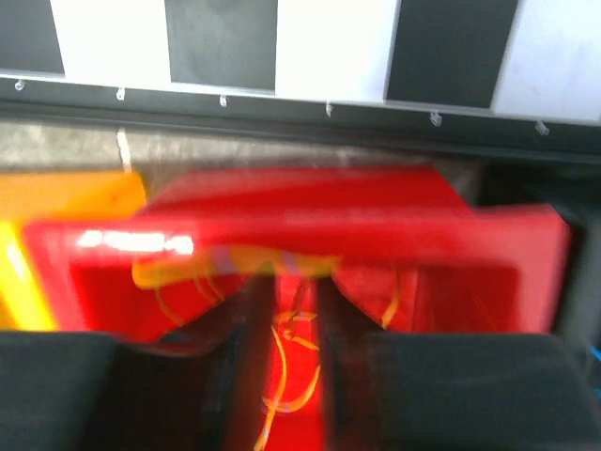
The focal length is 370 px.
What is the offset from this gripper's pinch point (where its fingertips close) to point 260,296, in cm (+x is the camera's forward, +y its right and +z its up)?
(-4.4, -0.8, -0.2)

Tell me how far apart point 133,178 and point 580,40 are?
163 millimetres

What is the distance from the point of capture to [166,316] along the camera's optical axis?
128mm

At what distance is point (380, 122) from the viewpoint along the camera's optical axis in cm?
12.4

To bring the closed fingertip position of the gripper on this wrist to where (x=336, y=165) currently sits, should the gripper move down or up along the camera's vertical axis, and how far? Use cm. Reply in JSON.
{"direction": "up", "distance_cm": 4.1}

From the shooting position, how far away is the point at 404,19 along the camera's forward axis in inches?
4.33

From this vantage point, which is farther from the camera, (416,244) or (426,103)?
(426,103)

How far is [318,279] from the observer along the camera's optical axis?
0.120 meters

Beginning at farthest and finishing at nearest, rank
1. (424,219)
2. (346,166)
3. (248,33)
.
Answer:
(346,166) → (248,33) → (424,219)

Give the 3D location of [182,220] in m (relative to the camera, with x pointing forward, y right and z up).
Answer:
(0.081, -0.027, 0.001)

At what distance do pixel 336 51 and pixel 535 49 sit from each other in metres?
0.061

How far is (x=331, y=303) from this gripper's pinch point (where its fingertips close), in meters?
0.053

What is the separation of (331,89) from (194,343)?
0.289 feet

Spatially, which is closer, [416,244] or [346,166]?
[416,244]

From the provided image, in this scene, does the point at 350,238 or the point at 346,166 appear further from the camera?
the point at 346,166

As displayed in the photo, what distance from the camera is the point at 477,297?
0.101 metres

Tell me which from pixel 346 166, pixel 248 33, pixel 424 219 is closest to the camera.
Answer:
pixel 424 219

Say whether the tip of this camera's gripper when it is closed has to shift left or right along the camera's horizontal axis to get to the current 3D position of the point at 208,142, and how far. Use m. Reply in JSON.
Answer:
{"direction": "left", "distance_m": 0.035}

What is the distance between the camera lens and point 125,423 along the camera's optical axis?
0.120ft

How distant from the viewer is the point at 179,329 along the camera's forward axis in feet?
0.263

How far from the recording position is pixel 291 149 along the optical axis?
14.7 cm

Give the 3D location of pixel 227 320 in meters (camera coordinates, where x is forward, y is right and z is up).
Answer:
(0.086, -0.018, -0.023)

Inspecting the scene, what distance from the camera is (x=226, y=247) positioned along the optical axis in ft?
0.268

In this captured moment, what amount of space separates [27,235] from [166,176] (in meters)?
0.077

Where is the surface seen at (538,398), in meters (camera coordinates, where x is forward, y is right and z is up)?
(0.030, 0.019, -0.014)

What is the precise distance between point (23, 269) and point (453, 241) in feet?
0.325

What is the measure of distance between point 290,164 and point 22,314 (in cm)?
9.9
